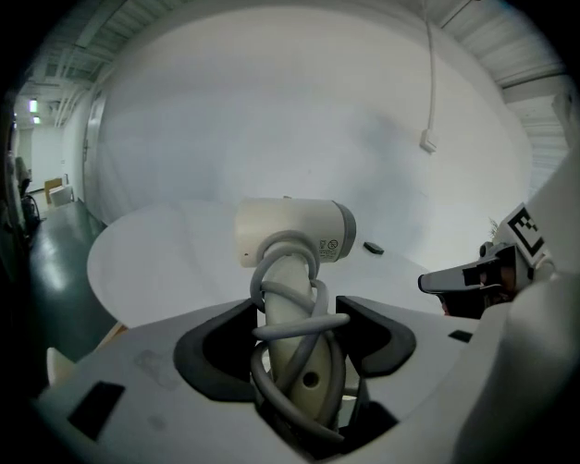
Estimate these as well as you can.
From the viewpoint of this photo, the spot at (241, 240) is twelve centimetres away.
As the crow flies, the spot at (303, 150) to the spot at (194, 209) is forty-nine centimetres.
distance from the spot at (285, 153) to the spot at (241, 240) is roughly fifty-five centimetres
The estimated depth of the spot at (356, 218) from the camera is sixty-one centimetres.
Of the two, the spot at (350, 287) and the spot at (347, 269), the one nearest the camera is the spot at (350, 287).
